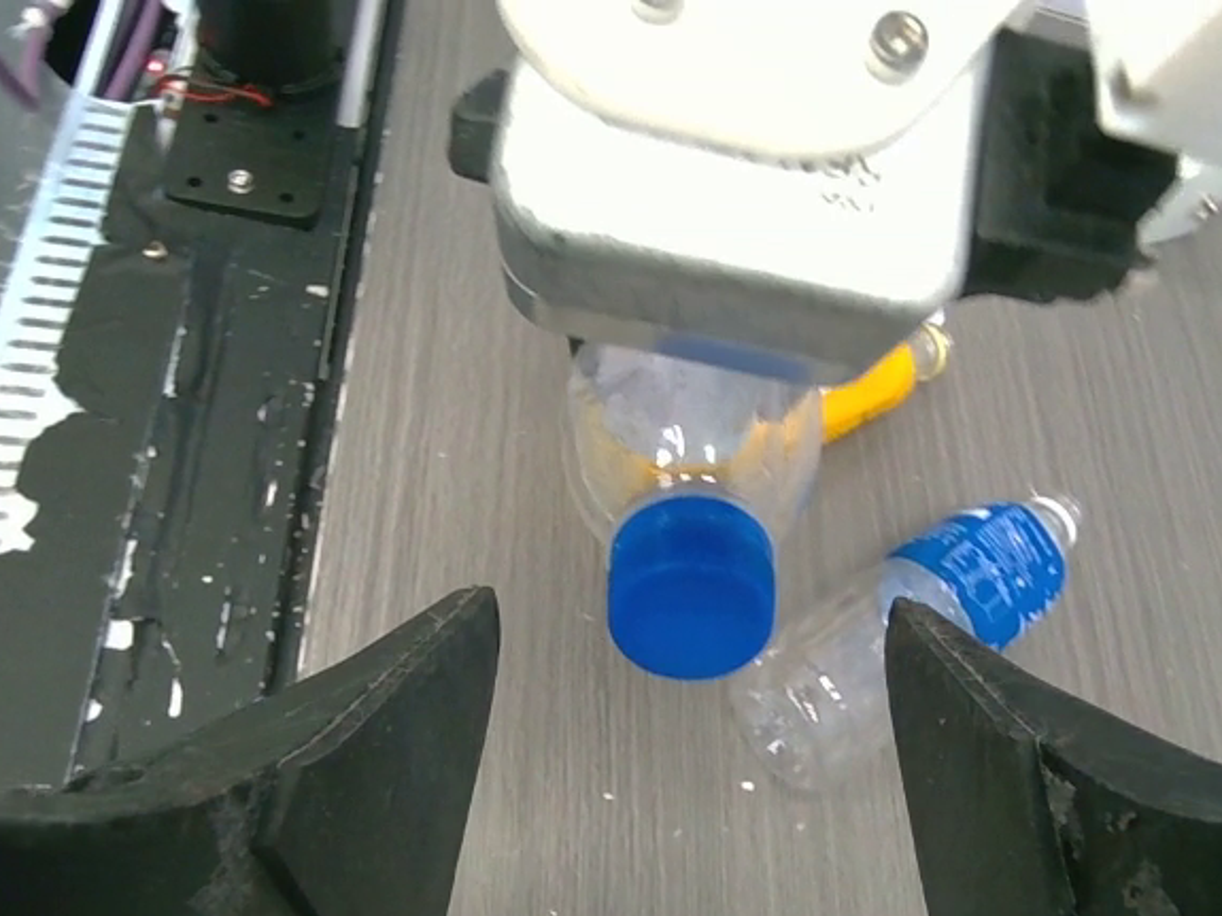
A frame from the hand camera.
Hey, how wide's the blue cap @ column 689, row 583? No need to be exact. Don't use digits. one inch
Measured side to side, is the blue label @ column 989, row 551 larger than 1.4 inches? yes
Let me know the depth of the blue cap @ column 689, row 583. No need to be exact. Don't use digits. six inches
